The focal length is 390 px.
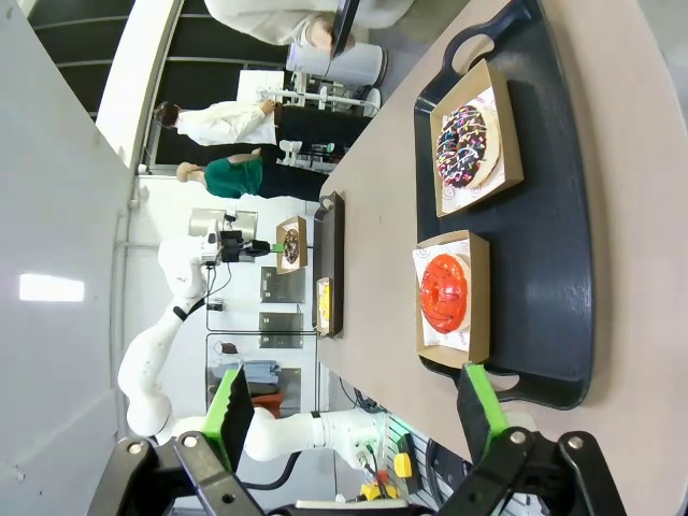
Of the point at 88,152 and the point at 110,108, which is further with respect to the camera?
the point at 110,108

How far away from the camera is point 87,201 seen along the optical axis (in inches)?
119.61

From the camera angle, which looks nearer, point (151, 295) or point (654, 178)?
point (654, 178)

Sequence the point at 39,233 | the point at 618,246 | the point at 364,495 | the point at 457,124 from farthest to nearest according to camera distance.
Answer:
1. the point at 39,233
2. the point at 364,495
3. the point at 457,124
4. the point at 618,246

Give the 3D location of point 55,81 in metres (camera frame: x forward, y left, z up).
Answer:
(2.080, 2.157, 1.386)

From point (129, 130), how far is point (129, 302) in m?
2.089

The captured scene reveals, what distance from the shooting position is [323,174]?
10.585ft

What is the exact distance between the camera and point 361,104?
10.849ft

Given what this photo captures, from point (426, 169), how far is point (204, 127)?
7.565ft

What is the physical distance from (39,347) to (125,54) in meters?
3.976

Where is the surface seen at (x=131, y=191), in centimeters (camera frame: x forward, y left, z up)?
(422.1, 261.2, 92.3)

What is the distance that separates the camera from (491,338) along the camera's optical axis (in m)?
0.390

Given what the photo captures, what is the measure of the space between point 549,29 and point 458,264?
0.851 feet

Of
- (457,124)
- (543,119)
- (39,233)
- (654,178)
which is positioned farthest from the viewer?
(39,233)

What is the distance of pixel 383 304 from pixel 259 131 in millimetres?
2123

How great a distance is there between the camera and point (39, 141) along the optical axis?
6.705ft

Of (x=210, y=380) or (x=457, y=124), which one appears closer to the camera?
(x=457, y=124)

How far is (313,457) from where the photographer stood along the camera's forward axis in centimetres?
425.5

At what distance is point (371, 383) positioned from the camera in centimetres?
75.5

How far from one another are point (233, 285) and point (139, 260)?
1213 millimetres

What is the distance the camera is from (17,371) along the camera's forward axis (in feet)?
6.028

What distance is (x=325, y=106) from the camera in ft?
11.022

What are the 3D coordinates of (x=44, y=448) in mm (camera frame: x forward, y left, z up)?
(2002, 2191, -1323)
